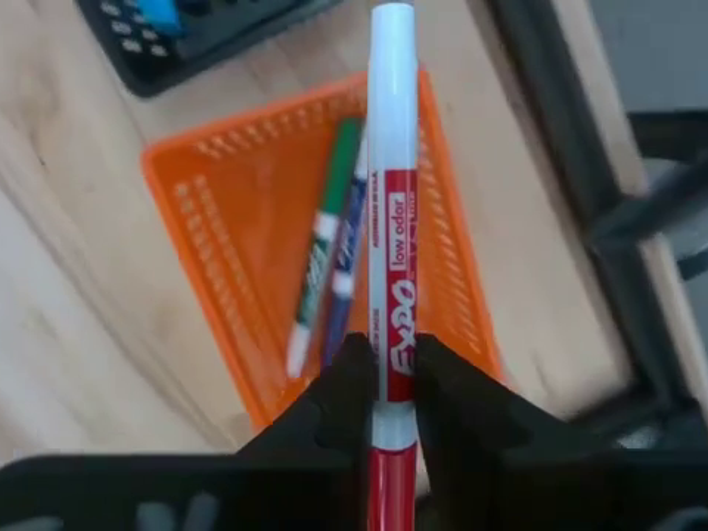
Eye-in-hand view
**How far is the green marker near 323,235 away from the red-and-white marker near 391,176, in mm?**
153

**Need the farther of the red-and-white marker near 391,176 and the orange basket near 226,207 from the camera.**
orange basket

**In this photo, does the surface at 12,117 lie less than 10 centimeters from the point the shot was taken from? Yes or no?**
no

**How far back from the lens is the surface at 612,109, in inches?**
9.6

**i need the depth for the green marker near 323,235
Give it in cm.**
24.4

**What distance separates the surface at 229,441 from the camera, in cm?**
27.8

